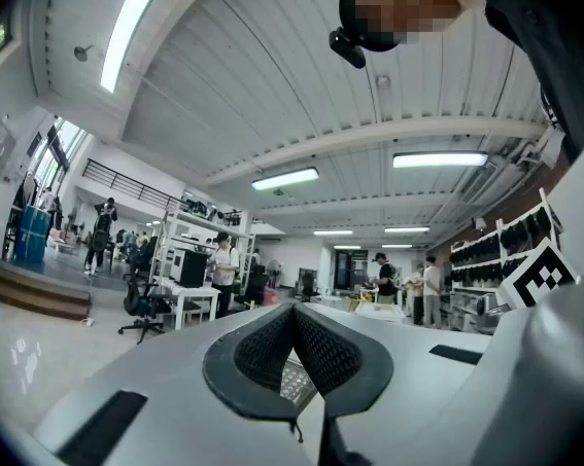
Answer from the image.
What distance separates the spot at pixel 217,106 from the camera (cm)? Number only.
142.3
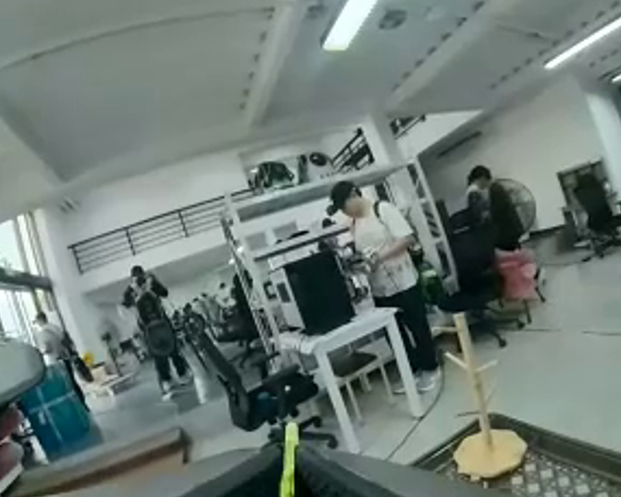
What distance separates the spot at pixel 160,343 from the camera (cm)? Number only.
380.0
